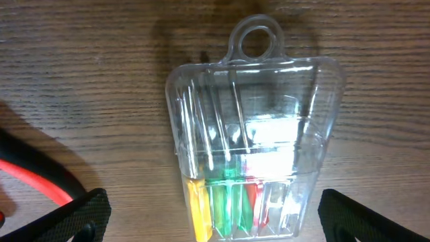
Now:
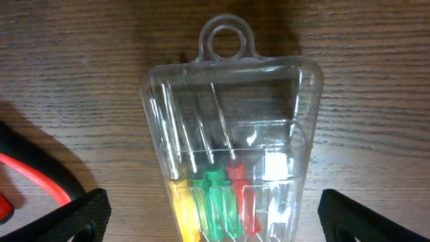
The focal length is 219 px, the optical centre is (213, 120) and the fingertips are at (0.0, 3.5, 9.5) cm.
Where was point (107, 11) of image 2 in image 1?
[126, 6]
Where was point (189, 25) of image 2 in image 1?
[212, 22]
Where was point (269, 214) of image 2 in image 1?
[283, 207]
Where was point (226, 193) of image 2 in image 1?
[241, 190]
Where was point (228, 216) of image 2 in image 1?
[242, 211]
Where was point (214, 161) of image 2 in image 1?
[231, 159]
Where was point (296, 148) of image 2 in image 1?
[310, 145]
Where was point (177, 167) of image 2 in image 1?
[197, 167]
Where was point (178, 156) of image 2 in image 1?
[198, 156]
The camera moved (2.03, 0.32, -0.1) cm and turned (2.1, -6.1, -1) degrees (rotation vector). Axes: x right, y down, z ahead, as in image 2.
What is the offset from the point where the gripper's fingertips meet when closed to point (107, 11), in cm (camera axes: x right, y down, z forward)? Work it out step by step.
In image 1: (126, 6)
Lens distortion: small
Corrected for the turn = (126, 6) rotated by (-2.1, 6.1, 1) degrees = (155, 18)
Disparity in x = 155 - 107 = 48 px
Pixels from centre = 155 - 213 = -58 px
Depth = (focal length * move right - pixels from centre * move ahead) / disparity = (219 * 2.03 - (-58) * (-0.1)) / 48 = (444.57 - 5.8) / 48 = 438.77 / 48 = 9.1 cm
Right of the camera = (x - centre x) * depth / focal length = (107 - 213) * 9.1 / 219 = -4.4 cm
Down from the camera = (y - centre y) * depth / focal length = (11 - 120) * 9.1 / 219 = -4.5 cm
From the fingertips = (right, down, depth) - fingertips = (-4.4, -4.5, 9.1) - (0.0, 3.5, 9.5) = (-4.4, -8.0, -0.4) cm
Between the fingers? no
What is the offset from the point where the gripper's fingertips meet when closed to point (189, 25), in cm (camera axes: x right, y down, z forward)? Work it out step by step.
In image 1: (212, 22)
Lens distortion: small
Corrected for the turn = (212, 22) rotated by (-2.1, 6.1, 1) degrees = (237, 31)
Disparity in x = 237 - 189 = 48 px
Pixels from centre = 237 - 213 = 24 px
Depth = (focal length * move right - pixels from centre * move ahead) / disparity = (219 * 2.03 - 24 * (-0.1)) / 48 = (444.57 - (-2.4)) / 48 = 446.97 / 48 = 9.3 cm
Right of the camera = (x - centre x) * depth / focal length = (189 - 213) * 9.3 / 219 = -1.0 cm
Down from the camera = (y - centre y) * depth / focal length = (25 - 120) * 9.3 / 219 = -4.0 cm
From the fingertips = (right, down, depth) - fingertips = (-1.0, -4.0, 9.3) - (0.0, 3.5, 9.5) = (-1.0, -7.5, -0.2) cm
Between the fingers? no
